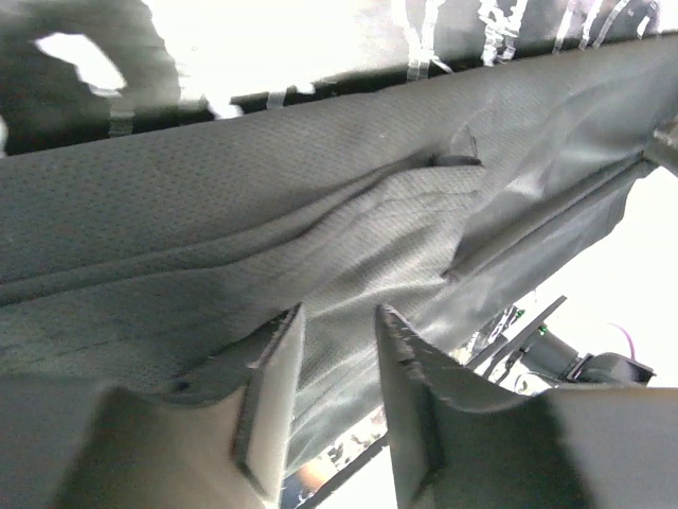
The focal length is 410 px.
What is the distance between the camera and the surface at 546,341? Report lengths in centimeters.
55.2 cm

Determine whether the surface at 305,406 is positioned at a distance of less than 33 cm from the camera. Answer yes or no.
yes

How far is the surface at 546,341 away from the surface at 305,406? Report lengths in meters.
0.466 m

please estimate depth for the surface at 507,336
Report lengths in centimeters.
50.7 cm

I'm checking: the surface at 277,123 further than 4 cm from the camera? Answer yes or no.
yes

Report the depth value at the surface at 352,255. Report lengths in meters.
0.146 m

